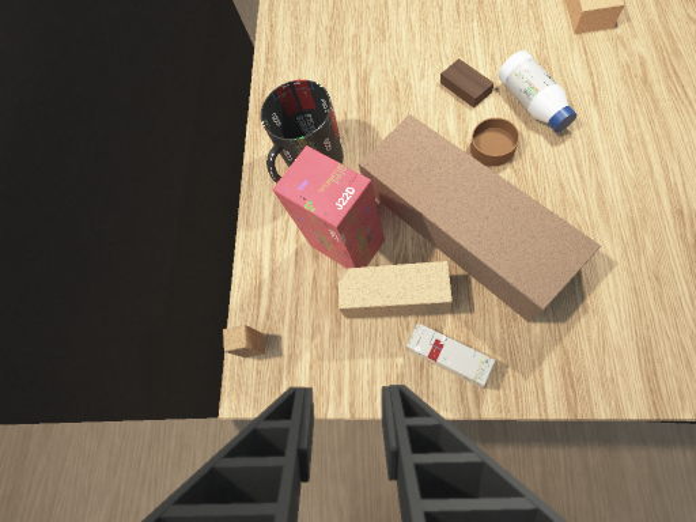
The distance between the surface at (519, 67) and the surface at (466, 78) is 7 centimetres.
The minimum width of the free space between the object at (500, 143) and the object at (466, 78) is 4 centimetres.
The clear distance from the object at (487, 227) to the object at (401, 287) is 2 centimetres.
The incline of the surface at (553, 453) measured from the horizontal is 0 deg.
